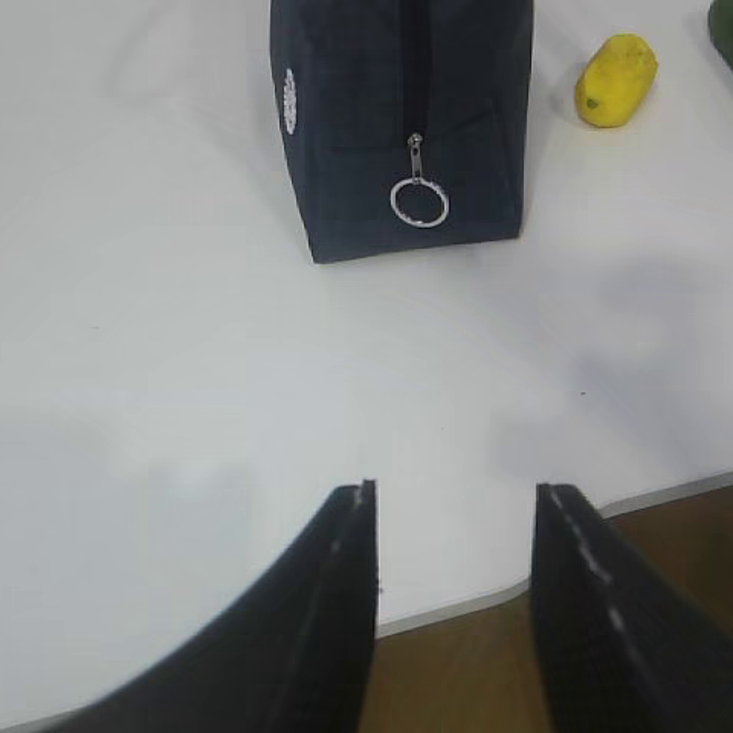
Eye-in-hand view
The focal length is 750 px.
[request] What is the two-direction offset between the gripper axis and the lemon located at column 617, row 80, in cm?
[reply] Shift 10.5 cm right and 5.6 cm up.
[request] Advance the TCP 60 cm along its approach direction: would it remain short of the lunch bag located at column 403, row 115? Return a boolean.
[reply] False
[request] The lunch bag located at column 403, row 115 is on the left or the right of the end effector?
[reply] Left, that's it.
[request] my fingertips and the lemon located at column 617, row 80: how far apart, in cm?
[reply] About 41.3 cm straight-line.
